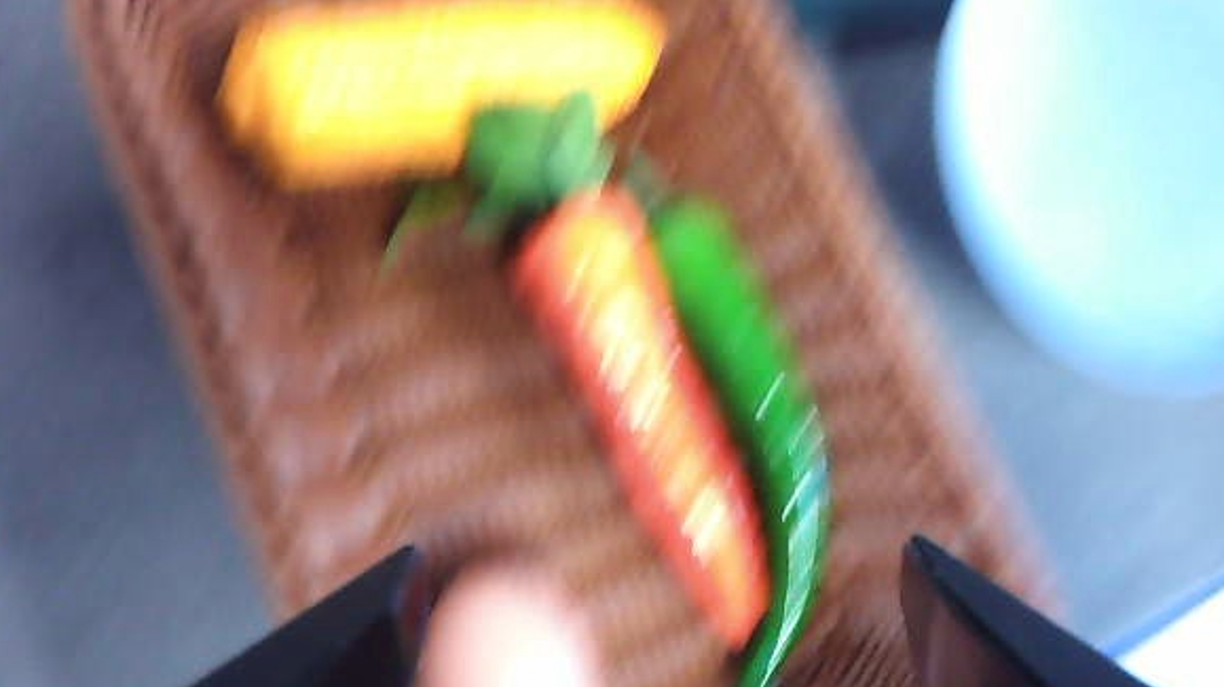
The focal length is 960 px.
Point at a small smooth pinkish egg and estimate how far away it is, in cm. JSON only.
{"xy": [512, 669], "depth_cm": 24.3}
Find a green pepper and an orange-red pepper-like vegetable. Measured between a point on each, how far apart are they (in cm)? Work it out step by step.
Green pepper: at (724, 305), depth: about 29.6 cm
Orange-red pepper-like vegetable: at (588, 271), depth: about 27.7 cm
Difference in the image plane: about 4.1 cm
Depth difference = 29.6 - 27.7 = 1.9 cm
Total distance = sqrt(difference in the image plane^2 + depth difference^2) = sqrt(4.1^2 + 1.9^2) = 4.5 cm
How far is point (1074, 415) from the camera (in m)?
0.40
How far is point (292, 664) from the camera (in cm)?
9.2
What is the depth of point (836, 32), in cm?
40.5
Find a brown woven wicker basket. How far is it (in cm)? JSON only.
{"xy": [394, 409], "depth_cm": 28.5}
